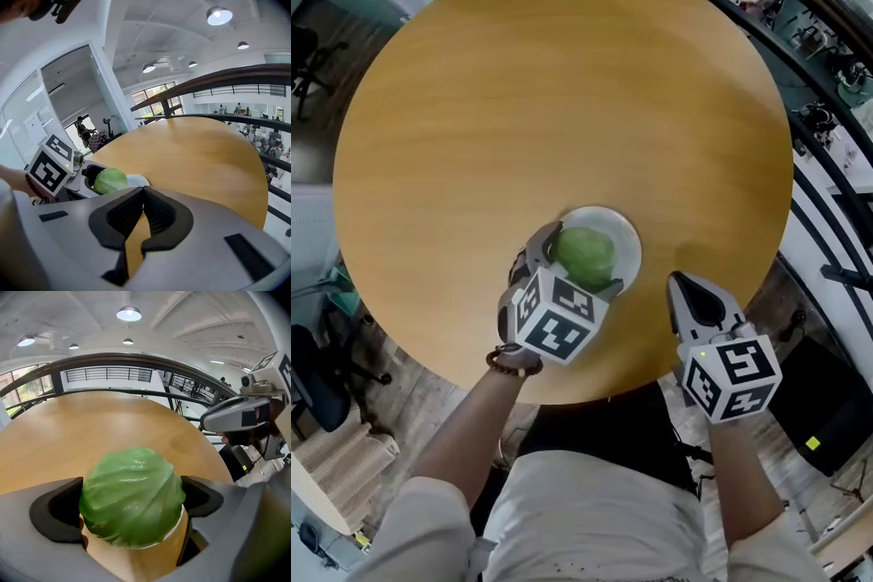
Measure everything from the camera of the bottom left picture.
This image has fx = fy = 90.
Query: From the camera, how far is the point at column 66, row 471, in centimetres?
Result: Around 10.8 cm
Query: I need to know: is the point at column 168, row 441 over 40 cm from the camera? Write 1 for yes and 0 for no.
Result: 0
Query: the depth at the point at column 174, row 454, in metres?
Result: Around 0.190 m
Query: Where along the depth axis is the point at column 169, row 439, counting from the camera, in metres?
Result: Around 0.223 m
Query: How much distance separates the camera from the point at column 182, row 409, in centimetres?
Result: Around 468.9 cm
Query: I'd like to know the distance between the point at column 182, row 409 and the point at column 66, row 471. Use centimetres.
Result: Around 536.2 cm
